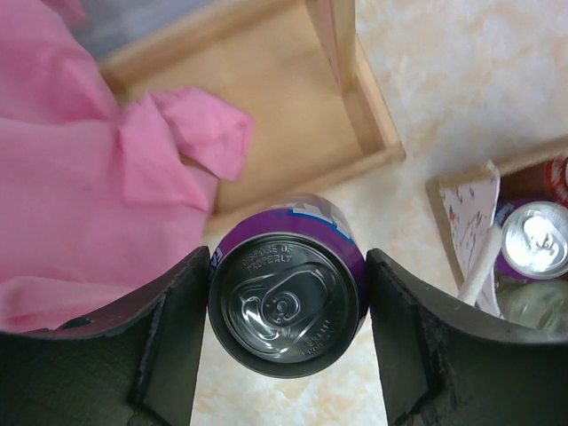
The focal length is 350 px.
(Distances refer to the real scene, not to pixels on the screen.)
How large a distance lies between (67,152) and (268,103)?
21.4 centimetres

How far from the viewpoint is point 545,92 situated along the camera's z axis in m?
0.354

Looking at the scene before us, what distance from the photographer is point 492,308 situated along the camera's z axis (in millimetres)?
225

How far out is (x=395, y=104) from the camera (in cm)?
38.4

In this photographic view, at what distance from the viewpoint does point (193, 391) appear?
11.5 cm

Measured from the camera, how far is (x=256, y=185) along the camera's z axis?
1.331 ft

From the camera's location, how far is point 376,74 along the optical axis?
0.389 meters

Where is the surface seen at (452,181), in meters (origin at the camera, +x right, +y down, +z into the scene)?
(0.149, -0.029, 0.313)

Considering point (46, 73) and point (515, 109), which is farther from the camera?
point (515, 109)

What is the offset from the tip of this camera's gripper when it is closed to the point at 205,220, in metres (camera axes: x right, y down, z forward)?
(-0.089, -0.012, 0.217)

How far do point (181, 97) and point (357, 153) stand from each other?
0.209m

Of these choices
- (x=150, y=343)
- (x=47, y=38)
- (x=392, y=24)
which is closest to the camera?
(x=150, y=343)

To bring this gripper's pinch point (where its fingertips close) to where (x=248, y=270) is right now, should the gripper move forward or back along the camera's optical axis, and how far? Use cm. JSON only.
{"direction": "back", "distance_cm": 2.8}

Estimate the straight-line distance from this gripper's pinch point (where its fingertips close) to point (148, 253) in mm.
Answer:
215

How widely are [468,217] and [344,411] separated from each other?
25.0cm

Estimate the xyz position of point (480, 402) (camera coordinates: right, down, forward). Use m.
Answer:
(0.034, 0.034, 0.061)

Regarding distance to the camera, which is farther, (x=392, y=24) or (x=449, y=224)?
(x=392, y=24)

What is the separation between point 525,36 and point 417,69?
4.40 inches

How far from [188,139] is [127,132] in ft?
0.214

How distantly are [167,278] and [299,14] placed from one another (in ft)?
1.283

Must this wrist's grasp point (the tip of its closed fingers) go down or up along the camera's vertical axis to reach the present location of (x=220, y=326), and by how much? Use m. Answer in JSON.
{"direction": "down", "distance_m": 0.021}

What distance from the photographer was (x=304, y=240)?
4.67 inches

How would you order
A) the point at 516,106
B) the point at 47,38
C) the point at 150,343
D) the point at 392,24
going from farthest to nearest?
the point at 392,24 > the point at 516,106 > the point at 47,38 > the point at 150,343

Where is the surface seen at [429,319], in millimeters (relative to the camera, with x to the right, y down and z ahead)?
(32, 24, 78)

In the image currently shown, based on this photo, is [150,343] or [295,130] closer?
[150,343]

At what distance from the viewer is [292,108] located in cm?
40.1

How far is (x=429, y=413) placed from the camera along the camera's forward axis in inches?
3.11
